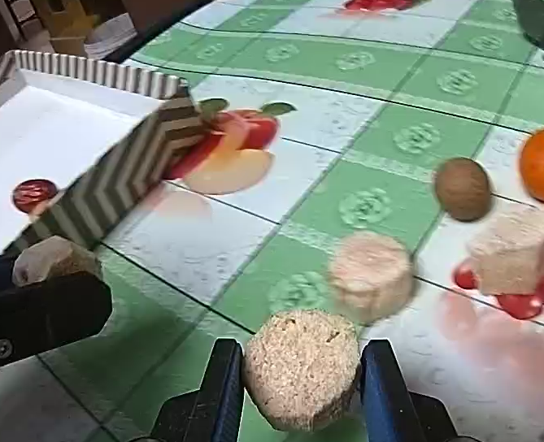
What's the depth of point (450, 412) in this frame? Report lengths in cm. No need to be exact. ~13 centimetres
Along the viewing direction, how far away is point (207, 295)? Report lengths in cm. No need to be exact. ~19 centimetres
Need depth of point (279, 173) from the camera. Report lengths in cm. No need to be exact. ~23 centimetres
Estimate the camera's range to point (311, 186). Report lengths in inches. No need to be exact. ~9 inches
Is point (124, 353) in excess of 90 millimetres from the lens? yes
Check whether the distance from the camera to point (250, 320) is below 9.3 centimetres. no
